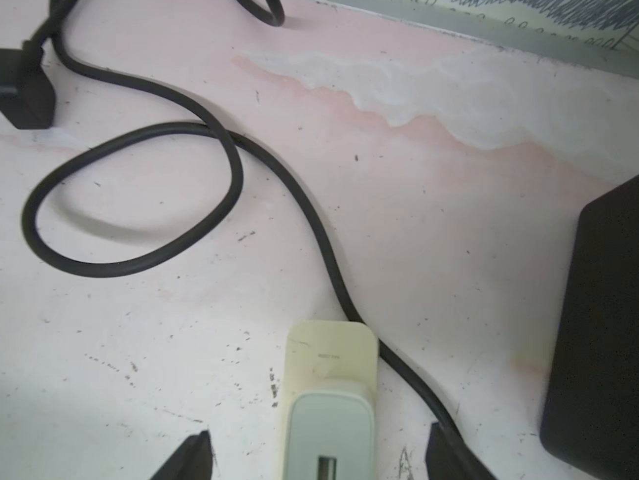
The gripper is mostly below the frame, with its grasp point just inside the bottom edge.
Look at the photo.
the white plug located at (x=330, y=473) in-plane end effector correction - 0.4 centimetres to the right, 0.6 centimetres down.
